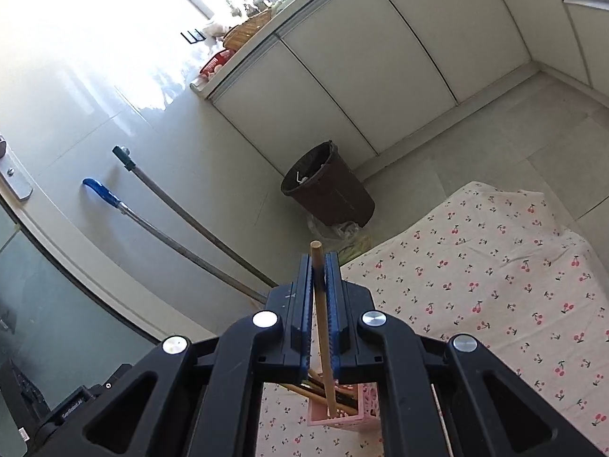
distance camera the basket located at 242,31 1035 millimeters
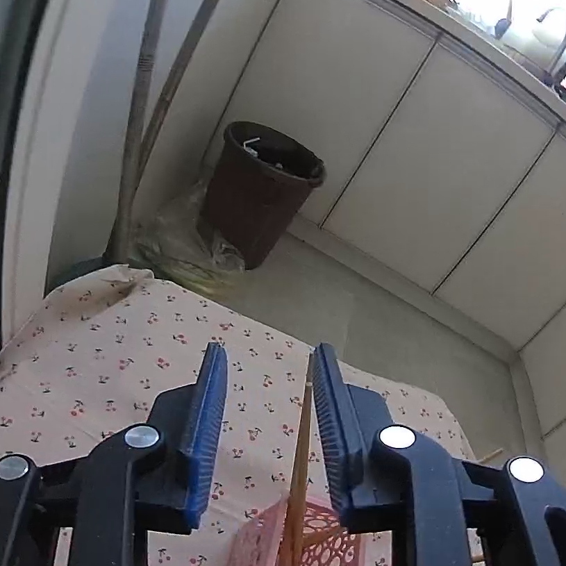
distance camera the cherry-print cloth located at 119,335 447 millimeters
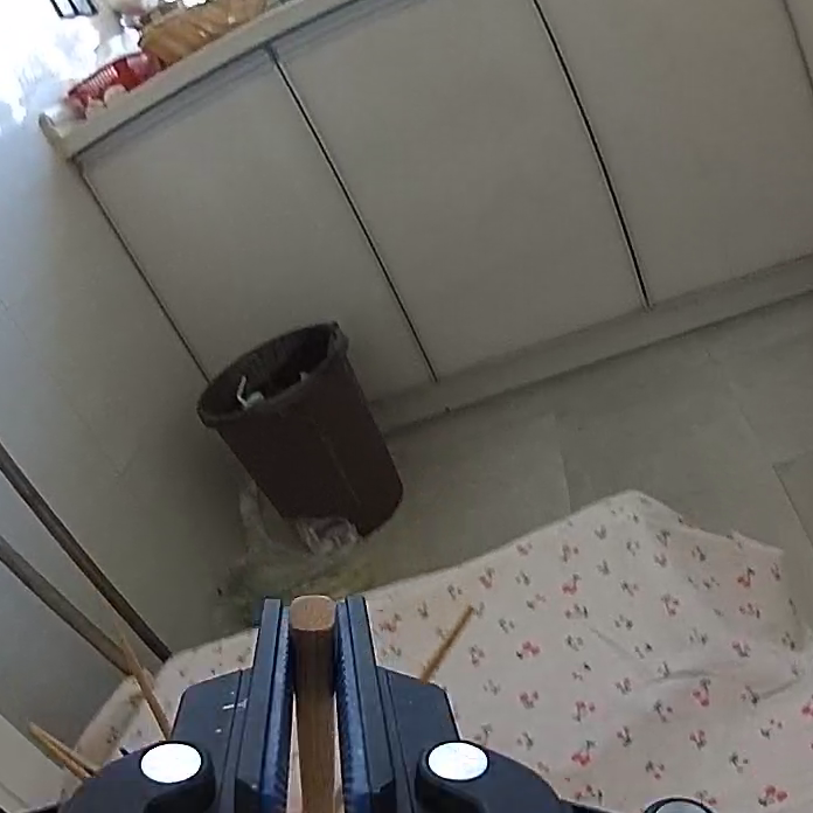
distance camera the dark bin located at 284,405 1017 millimeters
